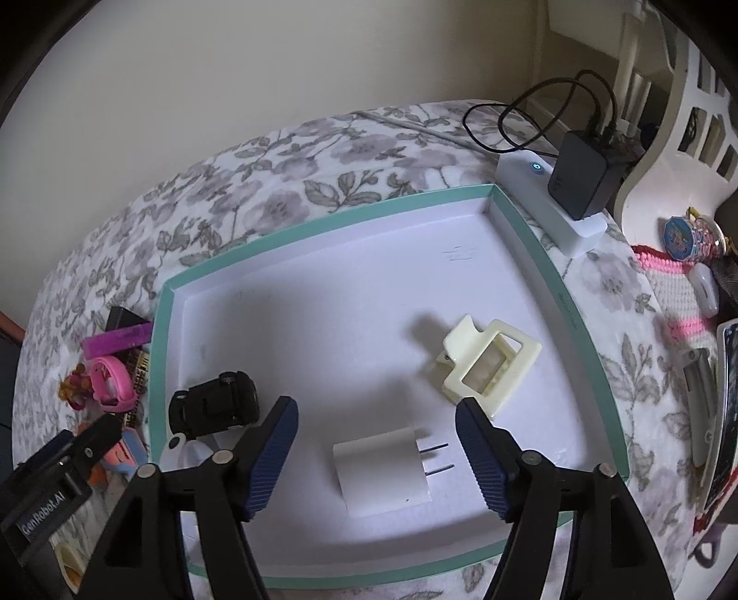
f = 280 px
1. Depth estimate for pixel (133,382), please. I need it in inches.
7.2
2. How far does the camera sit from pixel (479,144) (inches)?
9.4
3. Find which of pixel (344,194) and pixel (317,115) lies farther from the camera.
pixel (317,115)
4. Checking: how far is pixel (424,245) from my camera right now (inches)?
8.2
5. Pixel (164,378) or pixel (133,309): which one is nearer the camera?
pixel (164,378)
